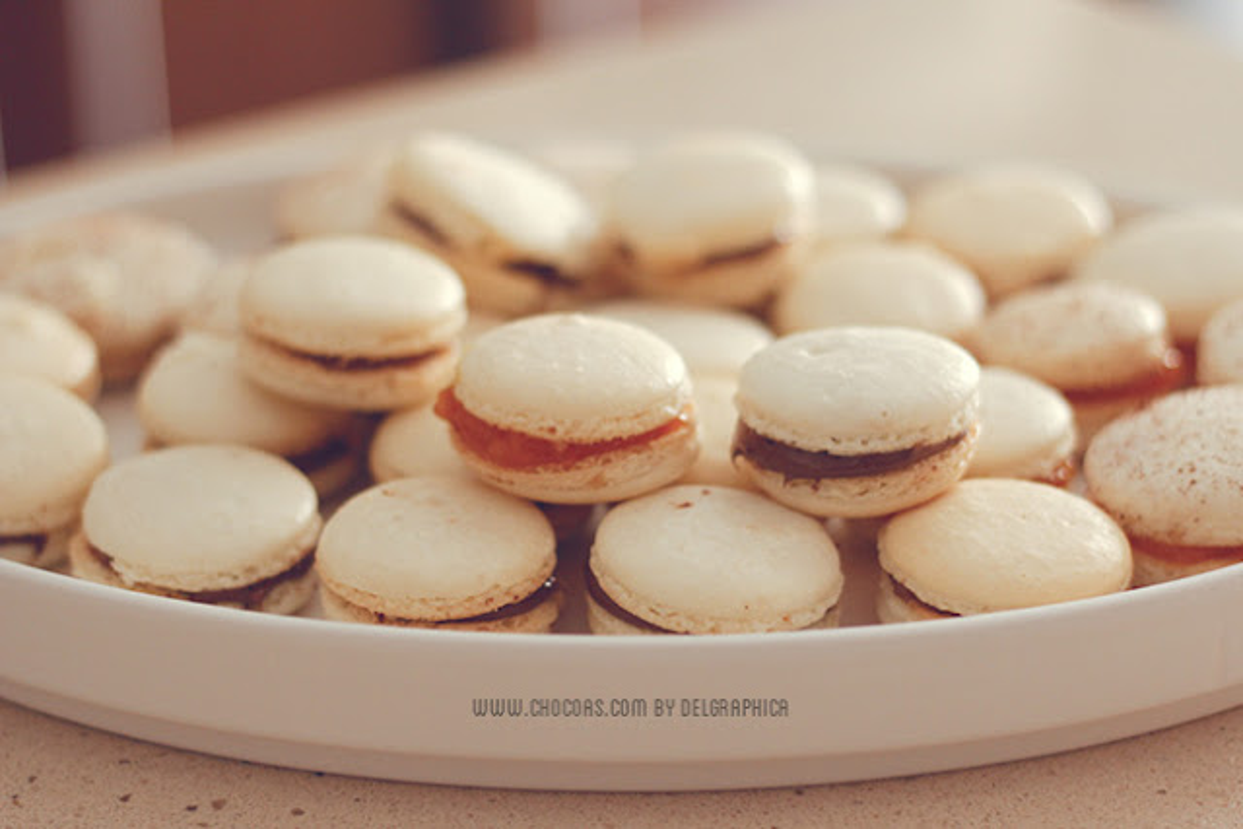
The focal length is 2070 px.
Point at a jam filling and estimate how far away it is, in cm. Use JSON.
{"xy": [533, 445], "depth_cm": 36.6}
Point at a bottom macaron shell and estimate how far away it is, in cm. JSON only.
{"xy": [597, 472], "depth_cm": 36.6}
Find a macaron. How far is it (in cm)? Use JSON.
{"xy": [571, 410], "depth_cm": 36.2}
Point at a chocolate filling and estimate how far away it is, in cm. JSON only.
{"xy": [830, 461], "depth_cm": 35.8}
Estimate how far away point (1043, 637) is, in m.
0.319
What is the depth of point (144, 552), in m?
0.359
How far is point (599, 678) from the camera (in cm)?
31.6
